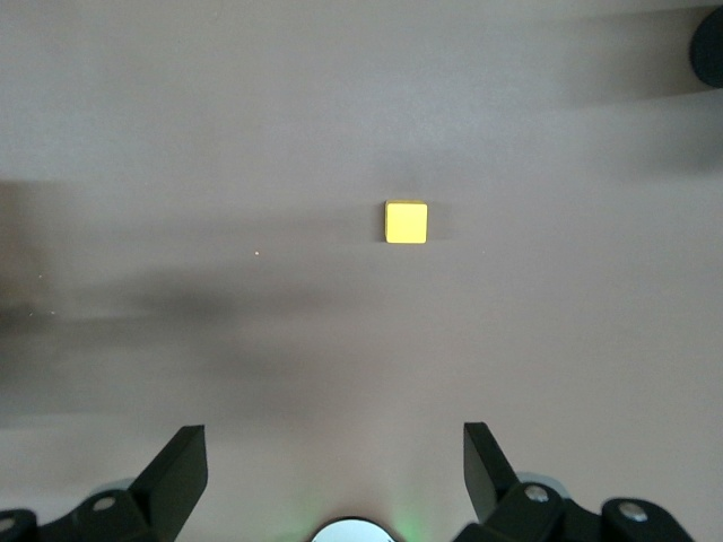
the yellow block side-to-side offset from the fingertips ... 66 mm right
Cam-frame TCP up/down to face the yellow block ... up
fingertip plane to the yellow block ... 398 mm
